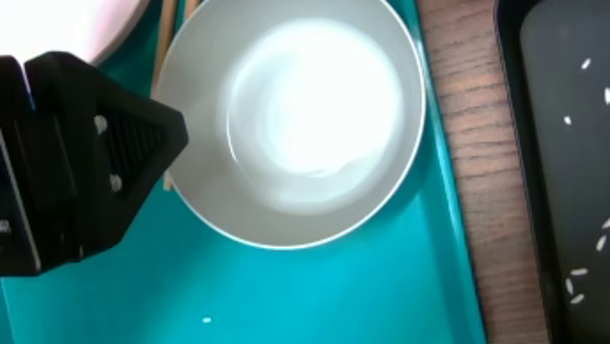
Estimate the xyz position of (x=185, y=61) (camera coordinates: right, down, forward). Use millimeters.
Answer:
(-56, -51, 267)

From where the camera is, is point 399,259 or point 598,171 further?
point 399,259

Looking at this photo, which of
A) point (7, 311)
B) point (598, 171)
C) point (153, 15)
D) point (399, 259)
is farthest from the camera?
point (7, 311)

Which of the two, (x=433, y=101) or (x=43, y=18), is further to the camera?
(x=43, y=18)

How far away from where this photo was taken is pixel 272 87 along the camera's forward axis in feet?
0.957

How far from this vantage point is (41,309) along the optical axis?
0.342 m

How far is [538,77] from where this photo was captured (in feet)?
0.861

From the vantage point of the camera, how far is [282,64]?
29.0 cm

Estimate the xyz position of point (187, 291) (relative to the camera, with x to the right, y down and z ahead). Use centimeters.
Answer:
(-6.6, 6.7, 31.1)

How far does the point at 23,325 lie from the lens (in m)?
0.347

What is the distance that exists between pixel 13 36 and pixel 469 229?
0.287 m

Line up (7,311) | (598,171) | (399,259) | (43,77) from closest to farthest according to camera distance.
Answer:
(43,77) → (598,171) → (399,259) → (7,311)

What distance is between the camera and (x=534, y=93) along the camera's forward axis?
10.35 inches

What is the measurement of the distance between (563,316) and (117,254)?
230 mm

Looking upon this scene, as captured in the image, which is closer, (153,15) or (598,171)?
(598,171)

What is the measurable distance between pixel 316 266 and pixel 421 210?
0.058 meters

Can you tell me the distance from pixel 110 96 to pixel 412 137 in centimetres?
12.3

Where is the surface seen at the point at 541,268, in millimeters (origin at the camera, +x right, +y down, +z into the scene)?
(99, 41, 254)

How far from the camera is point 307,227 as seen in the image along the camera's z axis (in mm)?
271

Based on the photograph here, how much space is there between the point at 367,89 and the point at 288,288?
106mm

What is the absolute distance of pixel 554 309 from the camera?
0.843 ft

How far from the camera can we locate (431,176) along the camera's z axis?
27.1 centimetres

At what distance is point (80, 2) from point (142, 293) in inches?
6.83
